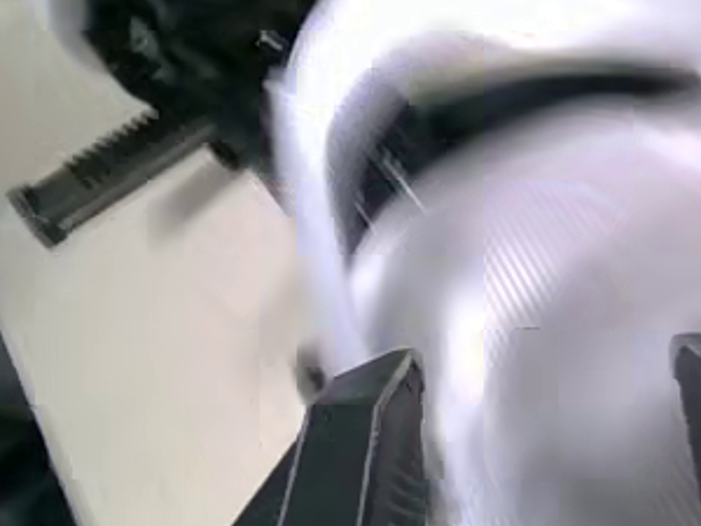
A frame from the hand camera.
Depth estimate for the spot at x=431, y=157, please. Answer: 0.139 m
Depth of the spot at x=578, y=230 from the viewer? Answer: 0.116 m
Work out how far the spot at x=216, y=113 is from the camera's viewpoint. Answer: 0.192 m
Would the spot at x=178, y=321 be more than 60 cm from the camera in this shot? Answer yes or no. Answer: no
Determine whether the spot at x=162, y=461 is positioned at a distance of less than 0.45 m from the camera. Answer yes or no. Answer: yes
